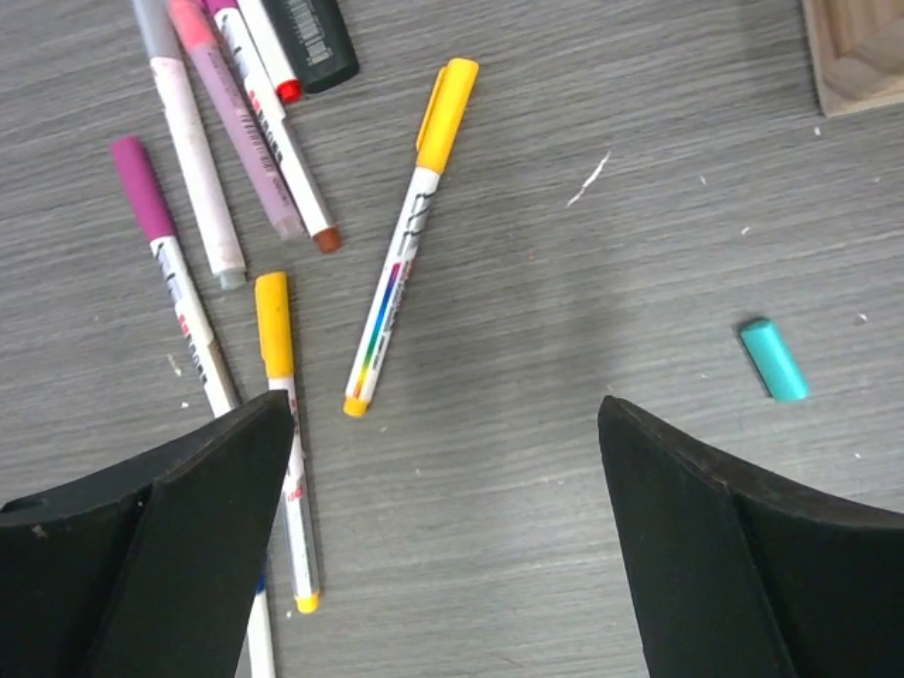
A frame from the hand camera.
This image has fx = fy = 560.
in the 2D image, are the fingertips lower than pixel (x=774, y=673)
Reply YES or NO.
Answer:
NO.
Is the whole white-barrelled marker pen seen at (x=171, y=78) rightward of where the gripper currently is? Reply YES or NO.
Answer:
NO.
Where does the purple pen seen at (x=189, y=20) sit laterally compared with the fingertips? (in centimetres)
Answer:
9.9cm left, more or less.
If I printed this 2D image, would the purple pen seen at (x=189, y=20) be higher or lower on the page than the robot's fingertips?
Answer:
In the 2D image, the purple pen seen at (x=189, y=20) appears higher than the robot's fingertips.
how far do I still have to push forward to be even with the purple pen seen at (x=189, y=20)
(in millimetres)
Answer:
Roughly 147mm ahead of the tips.
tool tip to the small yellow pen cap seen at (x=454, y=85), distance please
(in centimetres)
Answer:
I'd put it at 12.2cm.
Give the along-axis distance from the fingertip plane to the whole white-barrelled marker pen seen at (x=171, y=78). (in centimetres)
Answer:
About 13.2cm along the axis.
